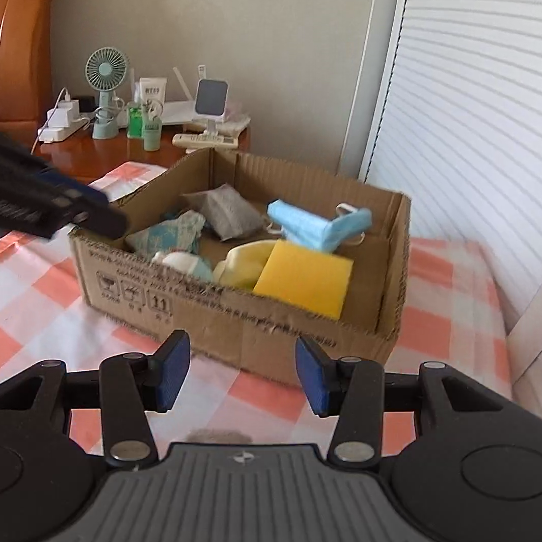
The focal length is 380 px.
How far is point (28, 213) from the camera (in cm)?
12.9
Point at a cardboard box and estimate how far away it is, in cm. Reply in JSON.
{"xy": [251, 332], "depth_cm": 25.3}
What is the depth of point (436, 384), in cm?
7.9
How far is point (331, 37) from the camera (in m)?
0.854
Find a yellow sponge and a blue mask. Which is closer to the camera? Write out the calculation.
Yellow sponge: at (302, 277), depth: about 30.3 cm
Blue mask: at (305, 228), depth: about 34.8 cm
Compare the depths: 30.3 < 34.8
Answer: yellow sponge
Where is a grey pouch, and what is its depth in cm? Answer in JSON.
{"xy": [232, 217], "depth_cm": 38.8}
